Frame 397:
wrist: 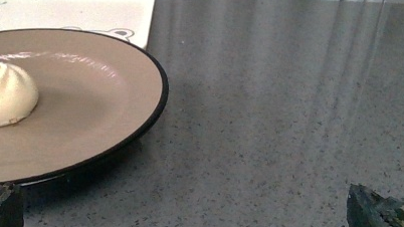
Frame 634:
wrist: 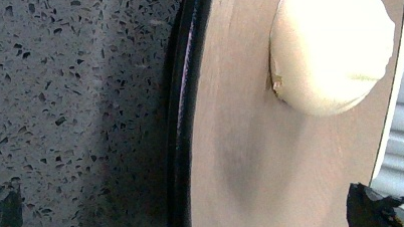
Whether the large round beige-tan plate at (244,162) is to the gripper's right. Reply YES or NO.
YES
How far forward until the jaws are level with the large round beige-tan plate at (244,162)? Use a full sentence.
The remaining forward travel before the fingers are even with the large round beige-tan plate at (244,162) is 53 millimeters.
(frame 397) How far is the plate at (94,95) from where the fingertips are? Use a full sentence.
The plate at (94,95) lies roughly 228 millimeters from the fingertips.
